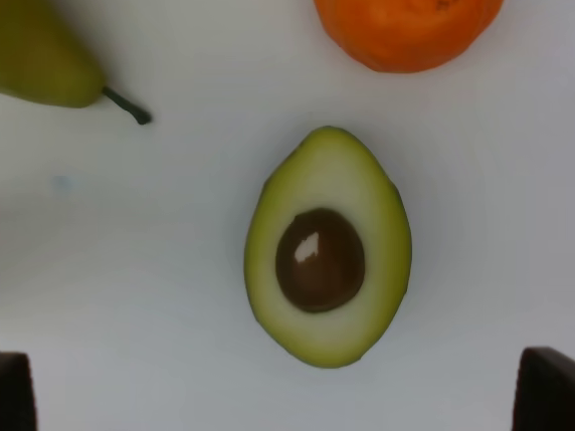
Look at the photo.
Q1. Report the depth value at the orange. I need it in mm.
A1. 221 millimetres

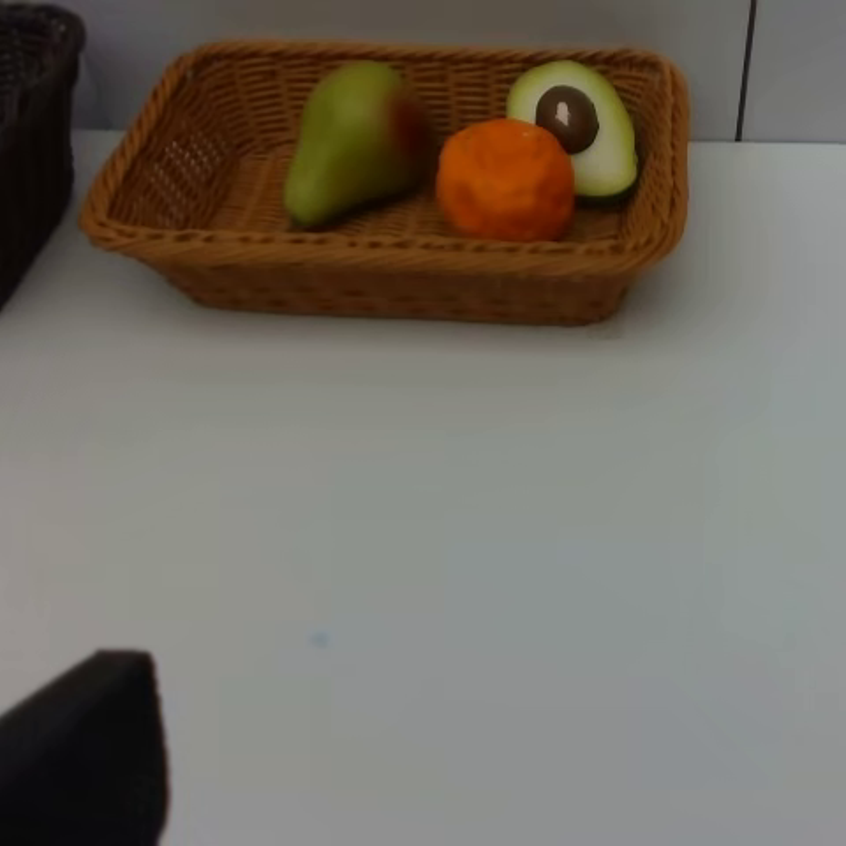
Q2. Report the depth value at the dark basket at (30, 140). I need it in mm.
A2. 554 millimetres

